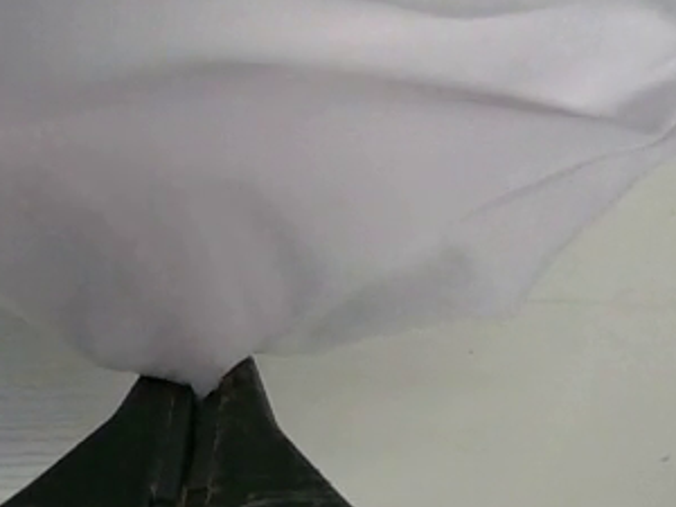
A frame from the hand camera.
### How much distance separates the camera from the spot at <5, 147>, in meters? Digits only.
0.15

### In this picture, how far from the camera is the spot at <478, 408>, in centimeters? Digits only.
23

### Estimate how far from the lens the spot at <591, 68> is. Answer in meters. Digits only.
0.17

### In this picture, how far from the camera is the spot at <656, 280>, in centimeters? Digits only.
22

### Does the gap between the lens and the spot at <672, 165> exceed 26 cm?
no

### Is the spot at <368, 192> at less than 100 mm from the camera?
no

